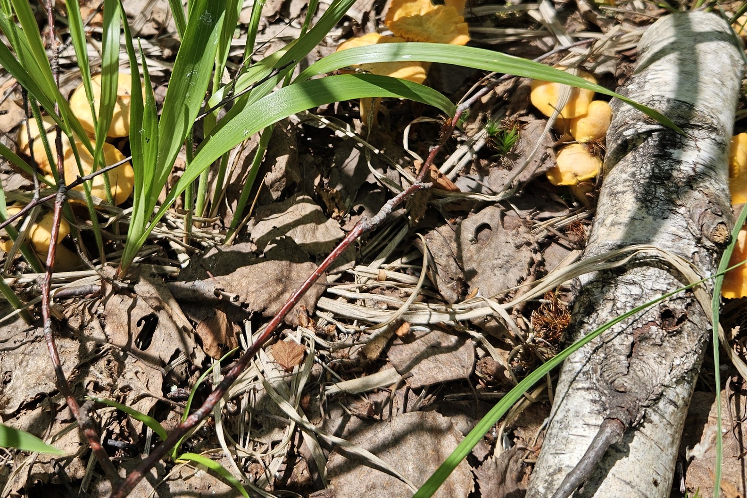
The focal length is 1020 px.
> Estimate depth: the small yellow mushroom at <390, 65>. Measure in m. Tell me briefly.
It's 0.402 meters away.
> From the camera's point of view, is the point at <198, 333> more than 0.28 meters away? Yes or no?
Yes
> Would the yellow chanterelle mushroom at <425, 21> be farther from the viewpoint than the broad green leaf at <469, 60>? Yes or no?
Yes
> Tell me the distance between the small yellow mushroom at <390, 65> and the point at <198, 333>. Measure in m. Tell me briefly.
Looks like 0.128 meters.
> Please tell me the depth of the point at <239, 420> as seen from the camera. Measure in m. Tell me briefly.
0.362 meters from the camera.
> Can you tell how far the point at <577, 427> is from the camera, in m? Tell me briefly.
0.331 meters, roughly.
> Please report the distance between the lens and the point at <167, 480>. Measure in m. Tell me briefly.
It's about 0.344 meters away.
